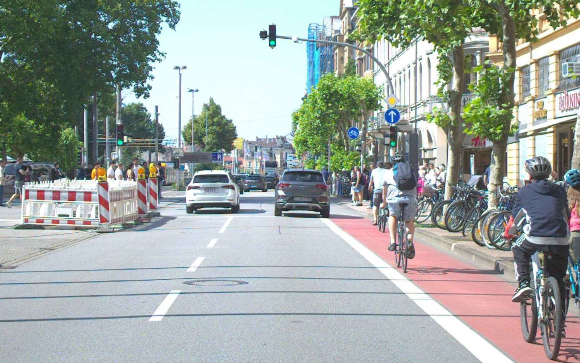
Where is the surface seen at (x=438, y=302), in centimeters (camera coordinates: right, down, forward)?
(170, 137, 1448)

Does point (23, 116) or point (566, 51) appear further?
point (23, 116)

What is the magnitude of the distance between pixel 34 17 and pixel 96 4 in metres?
7.94

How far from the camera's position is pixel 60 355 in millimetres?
10171

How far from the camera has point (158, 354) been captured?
10.2m

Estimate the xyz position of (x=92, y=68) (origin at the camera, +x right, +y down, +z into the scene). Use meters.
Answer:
(-9.32, -5.32, 59.57)

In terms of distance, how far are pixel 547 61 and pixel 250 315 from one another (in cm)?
3154

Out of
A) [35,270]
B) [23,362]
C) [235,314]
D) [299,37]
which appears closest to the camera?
[23,362]

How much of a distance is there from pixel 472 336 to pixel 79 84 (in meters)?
52.4

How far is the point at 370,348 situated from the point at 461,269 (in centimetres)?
917

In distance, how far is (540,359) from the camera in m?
10.3

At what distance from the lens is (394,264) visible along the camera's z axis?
65.9ft

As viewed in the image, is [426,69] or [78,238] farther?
[426,69]

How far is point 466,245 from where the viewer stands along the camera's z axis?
23711mm

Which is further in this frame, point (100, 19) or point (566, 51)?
point (100, 19)

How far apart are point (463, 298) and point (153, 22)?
51.3 m

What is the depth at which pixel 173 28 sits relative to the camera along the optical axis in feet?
209

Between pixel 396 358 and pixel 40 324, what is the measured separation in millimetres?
3878

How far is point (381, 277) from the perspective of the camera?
17.6 metres

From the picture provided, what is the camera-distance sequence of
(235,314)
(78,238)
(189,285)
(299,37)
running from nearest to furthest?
(235,314) < (189,285) < (78,238) < (299,37)

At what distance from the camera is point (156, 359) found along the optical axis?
985 centimetres

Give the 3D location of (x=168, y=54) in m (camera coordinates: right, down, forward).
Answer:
(-6.01, -6.24, 62.31)

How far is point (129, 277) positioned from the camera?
678 inches
